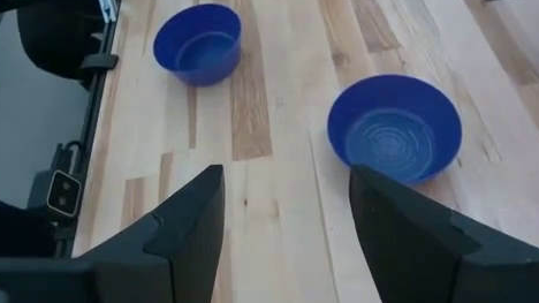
> I need the distance from the fingertips to the blue bowl located at (394, 126).
31.1 centimeters
